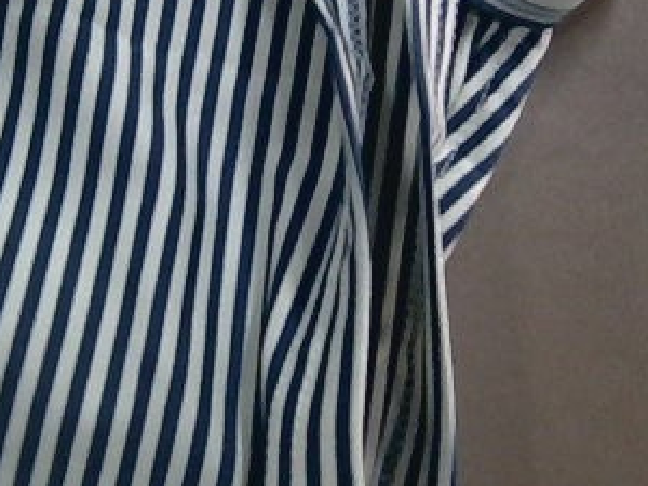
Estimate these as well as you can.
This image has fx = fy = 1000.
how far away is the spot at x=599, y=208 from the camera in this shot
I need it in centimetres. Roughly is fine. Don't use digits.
Twenty-three centimetres.
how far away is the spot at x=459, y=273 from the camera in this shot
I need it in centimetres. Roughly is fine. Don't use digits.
Twenty-two centimetres.
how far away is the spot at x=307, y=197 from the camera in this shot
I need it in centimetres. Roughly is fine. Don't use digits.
Twenty-one centimetres.
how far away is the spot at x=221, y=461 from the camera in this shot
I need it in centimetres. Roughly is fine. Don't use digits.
Twenty centimetres.
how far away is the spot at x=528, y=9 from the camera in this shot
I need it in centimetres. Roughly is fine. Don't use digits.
Twenty-three centimetres.
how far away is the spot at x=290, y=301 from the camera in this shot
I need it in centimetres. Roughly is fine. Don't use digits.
Twenty-one centimetres.
